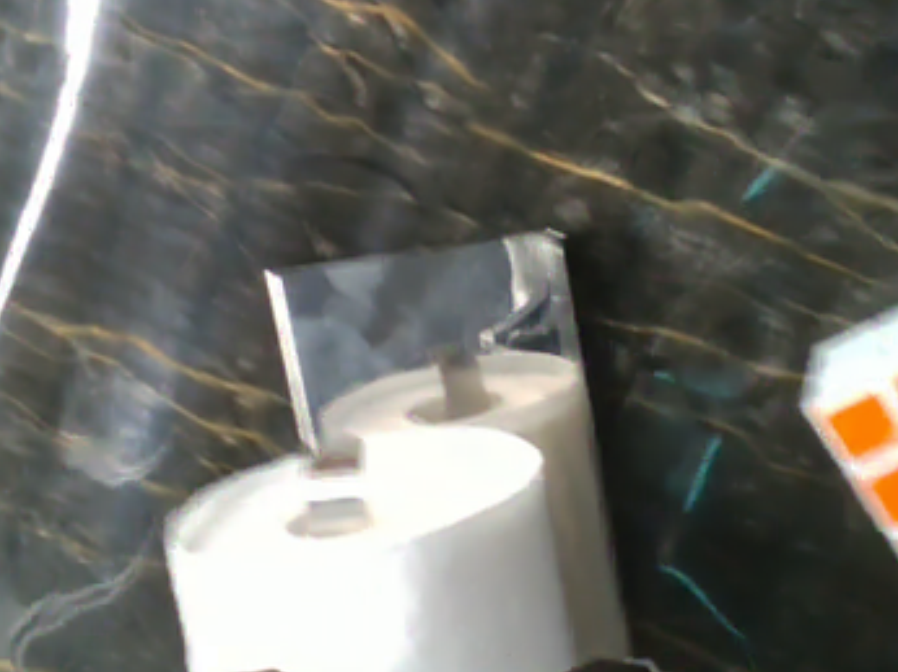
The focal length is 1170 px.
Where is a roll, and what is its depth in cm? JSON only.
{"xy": [403, 608], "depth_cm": 27.2}
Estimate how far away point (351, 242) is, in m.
0.372
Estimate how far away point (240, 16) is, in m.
0.366
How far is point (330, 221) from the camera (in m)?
0.372
